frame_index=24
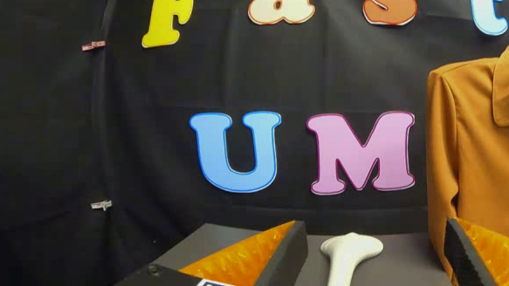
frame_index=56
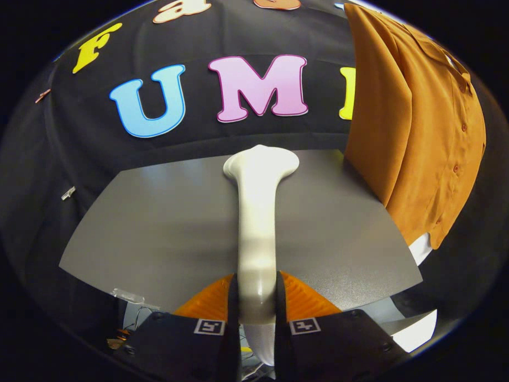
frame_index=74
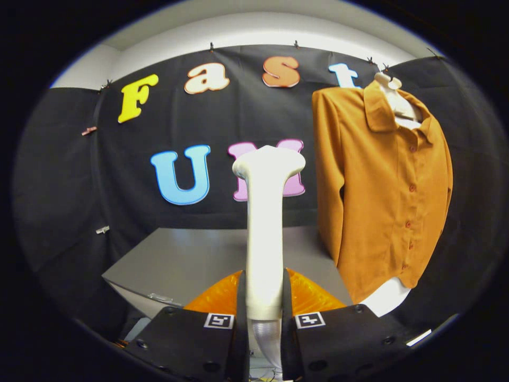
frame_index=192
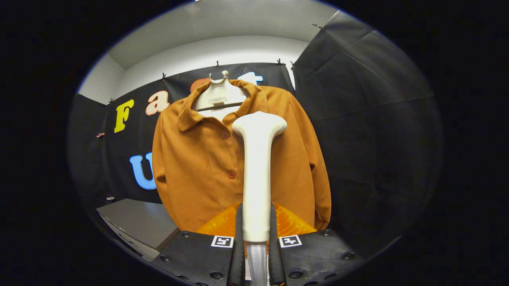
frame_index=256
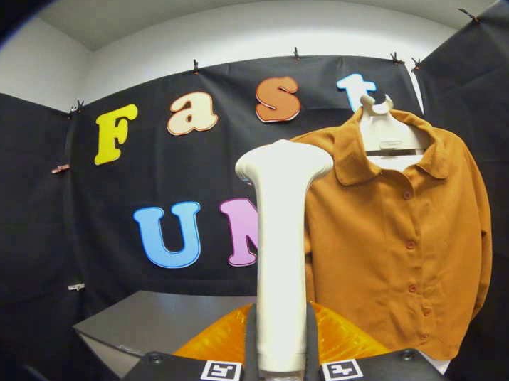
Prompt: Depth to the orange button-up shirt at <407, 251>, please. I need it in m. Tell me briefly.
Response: 0.331m.

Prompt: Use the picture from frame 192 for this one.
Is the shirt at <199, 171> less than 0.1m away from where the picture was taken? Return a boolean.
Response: false

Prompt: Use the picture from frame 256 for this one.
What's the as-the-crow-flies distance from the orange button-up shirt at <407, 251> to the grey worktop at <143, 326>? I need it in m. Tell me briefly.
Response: About 0.572m apart.

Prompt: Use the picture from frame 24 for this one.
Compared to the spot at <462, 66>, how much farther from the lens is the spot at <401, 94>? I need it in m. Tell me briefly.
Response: by 0.478m

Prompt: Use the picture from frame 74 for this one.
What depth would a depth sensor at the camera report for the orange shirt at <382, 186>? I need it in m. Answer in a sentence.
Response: I'd estimate 0.278m.

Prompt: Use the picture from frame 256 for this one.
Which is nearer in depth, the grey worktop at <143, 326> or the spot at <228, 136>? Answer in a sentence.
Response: The closer one is the grey worktop at <143, 326>.

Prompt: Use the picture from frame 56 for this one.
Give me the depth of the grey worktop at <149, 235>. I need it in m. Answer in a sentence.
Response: I'd estimate 0.206m.

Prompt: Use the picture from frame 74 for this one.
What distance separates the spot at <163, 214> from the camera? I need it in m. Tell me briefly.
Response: 0.831m.

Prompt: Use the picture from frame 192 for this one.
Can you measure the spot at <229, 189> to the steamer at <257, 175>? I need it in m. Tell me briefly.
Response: approx 0.168m

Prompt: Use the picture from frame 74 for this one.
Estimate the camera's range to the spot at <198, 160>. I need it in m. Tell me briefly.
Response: Close to 0.786m.

